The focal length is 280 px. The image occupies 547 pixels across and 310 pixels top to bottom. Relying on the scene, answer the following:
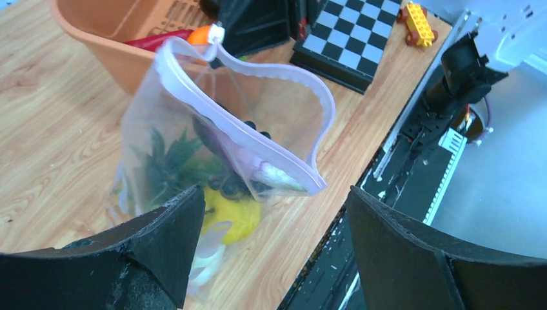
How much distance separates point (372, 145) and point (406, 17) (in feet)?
1.06

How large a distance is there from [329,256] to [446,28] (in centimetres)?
58.4

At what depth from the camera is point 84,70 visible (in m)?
0.48

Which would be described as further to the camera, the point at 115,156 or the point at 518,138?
the point at 518,138

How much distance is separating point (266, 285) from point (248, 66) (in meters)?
0.30

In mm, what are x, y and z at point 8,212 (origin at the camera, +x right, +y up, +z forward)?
(-381, -77, 388)

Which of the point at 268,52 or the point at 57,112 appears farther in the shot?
the point at 268,52

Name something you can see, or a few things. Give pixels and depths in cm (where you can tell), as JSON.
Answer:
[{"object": "yellow lemon", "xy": [235, 216]}, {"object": "pinkish zipper", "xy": [246, 129]}, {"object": "small yellow-red block", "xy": [418, 17], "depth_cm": 59.3}]

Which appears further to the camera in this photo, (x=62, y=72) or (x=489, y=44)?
(x=62, y=72)

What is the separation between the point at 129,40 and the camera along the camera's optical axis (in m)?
0.47

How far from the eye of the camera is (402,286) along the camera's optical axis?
0.08 metres

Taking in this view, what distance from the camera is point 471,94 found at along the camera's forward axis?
0.45m

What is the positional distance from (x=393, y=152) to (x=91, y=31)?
0.52 m

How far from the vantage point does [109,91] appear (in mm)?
474

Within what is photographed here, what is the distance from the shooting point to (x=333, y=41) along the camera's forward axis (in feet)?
1.73

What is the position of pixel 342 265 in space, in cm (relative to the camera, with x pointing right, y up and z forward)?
(9.6, -16.1, 41.7)

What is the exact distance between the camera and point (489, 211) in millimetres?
479

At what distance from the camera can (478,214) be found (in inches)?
18.66
